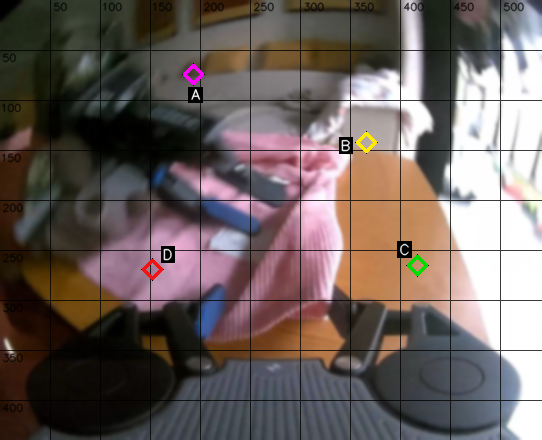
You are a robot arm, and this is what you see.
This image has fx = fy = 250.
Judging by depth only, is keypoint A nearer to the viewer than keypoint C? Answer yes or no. no
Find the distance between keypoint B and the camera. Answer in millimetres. 924 mm
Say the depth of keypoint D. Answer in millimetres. 204 mm
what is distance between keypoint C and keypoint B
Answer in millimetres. 838 mm
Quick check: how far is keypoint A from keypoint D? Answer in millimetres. 2268 mm
